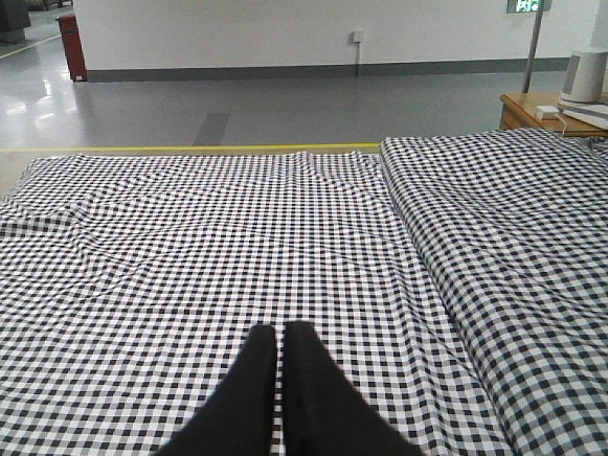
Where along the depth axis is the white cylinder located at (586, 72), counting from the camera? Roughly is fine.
1.7 meters.
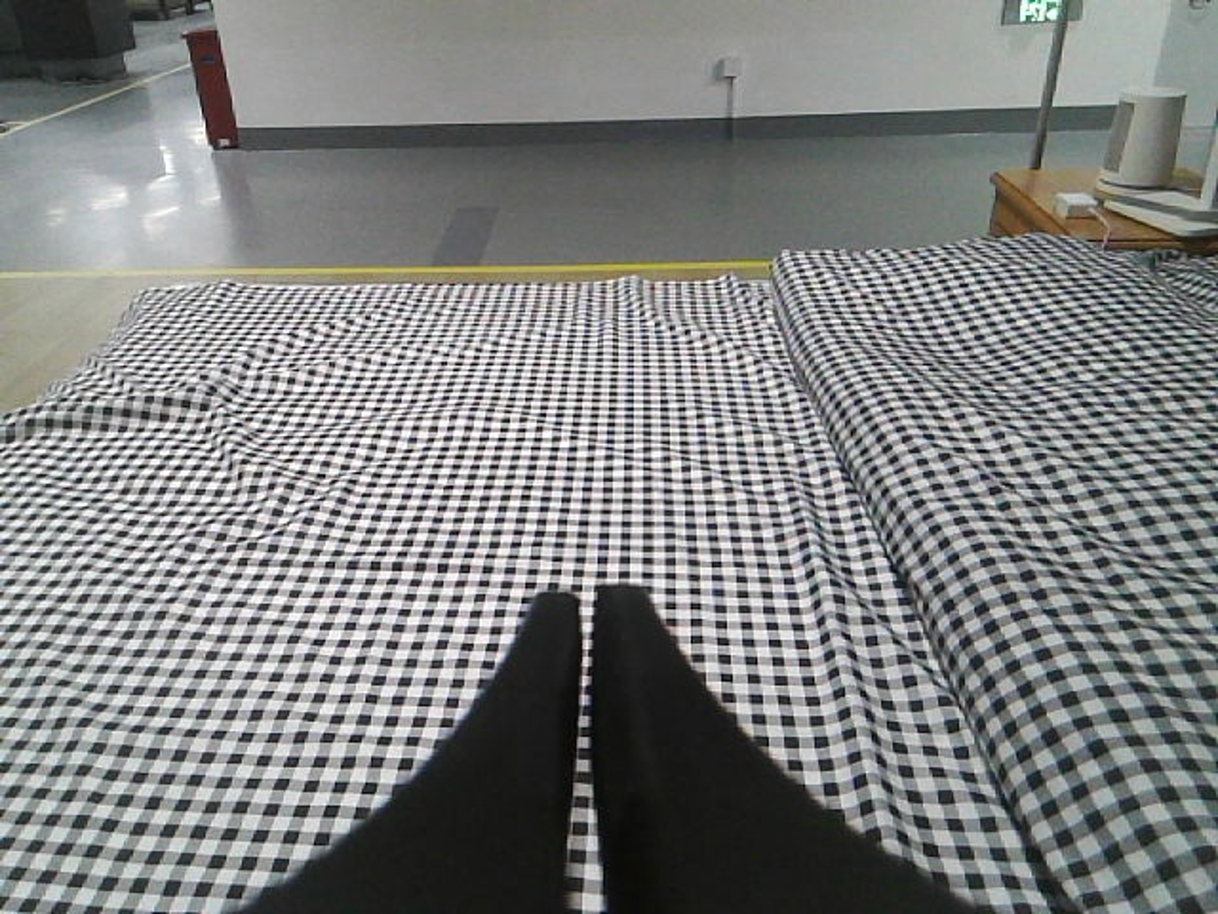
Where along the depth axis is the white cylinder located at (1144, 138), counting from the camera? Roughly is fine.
1.7 meters.
